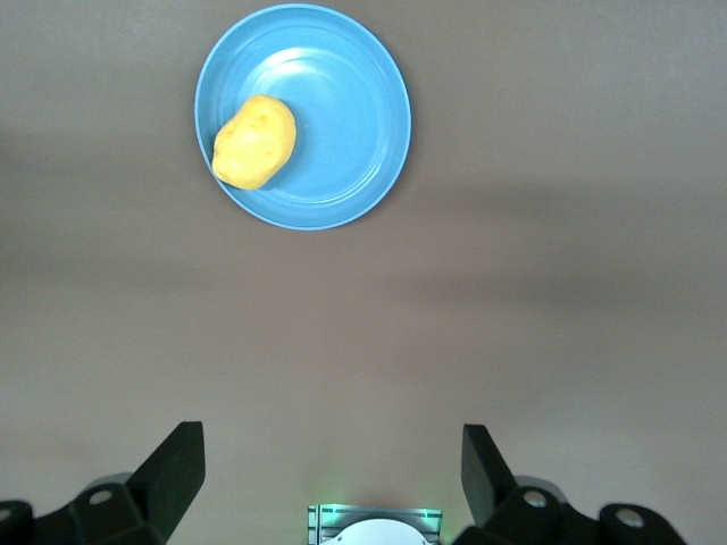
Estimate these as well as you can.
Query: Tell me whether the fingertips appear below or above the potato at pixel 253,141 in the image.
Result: In the image, the fingertips are below the potato at pixel 253,141.
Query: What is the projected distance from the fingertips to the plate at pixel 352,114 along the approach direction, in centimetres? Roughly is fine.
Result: Close to 28 cm.
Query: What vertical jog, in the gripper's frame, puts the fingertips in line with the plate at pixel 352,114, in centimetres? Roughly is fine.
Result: Move 18 cm up.
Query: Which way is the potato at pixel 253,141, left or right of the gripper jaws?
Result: Going by the photo, left.
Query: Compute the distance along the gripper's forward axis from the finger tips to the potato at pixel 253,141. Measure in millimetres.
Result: Approx. 243 mm.
